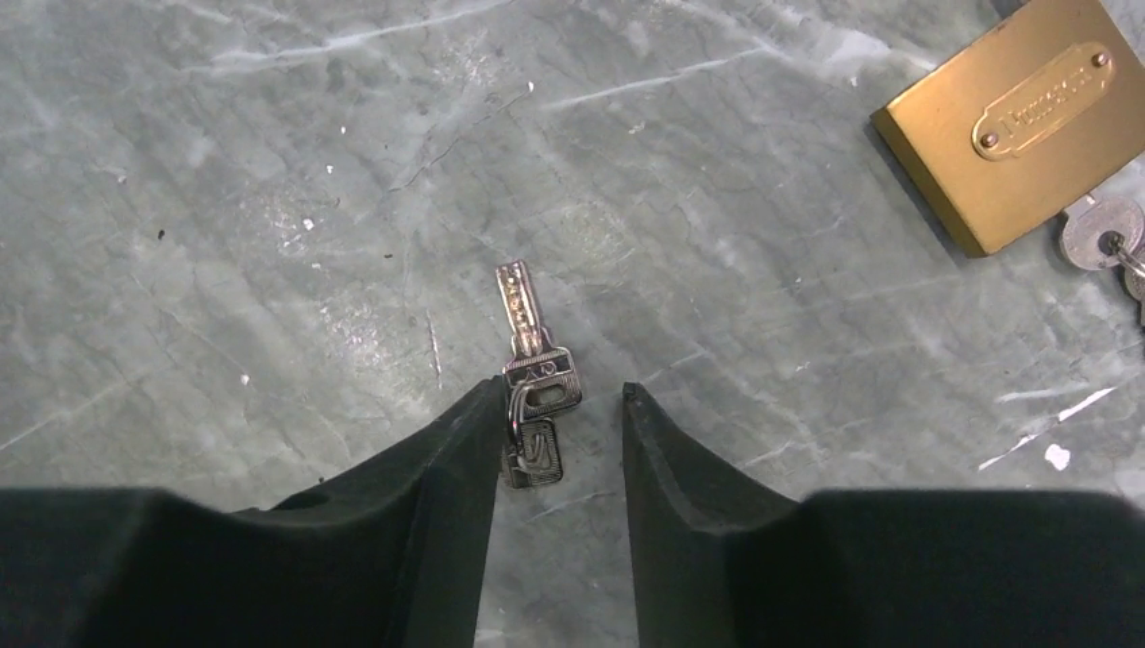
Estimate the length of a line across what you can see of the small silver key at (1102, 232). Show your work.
True size ≈ 1.8 cm
Endpoints: (1102, 197), (1102, 269)
Size in pixels = 269 - 197 = 72 px
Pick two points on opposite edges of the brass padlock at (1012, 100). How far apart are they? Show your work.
True size ≈ 4.4 cm
Endpoints: (973, 43), (1080, 196)
Size in pixels = √((1080 - 973)² + (196 - 43)²) = 187 px
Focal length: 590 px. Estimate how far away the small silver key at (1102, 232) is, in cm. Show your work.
Distance from the camera = focal length · true size / size in pixels = 590 · 1.8 / 72 = 14.8 cm
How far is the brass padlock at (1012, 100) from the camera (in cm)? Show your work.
Distance from the camera = focal length · true size / size in pixels = 590 · 4.4 / 187 = 13.9 cm
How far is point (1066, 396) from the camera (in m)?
0.15
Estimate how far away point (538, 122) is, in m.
0.15
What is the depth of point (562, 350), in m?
0.15
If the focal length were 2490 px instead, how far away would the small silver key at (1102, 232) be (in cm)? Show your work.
Distance from the camera = focal length · true size / size in pixels = 2490 · 1.8 / 72 = 62.2 cm
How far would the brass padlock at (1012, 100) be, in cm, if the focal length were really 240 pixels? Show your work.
Distance from the camera = focal length · true size / size in pixels = 240 · 4.4 / 187 = 5.6 cm
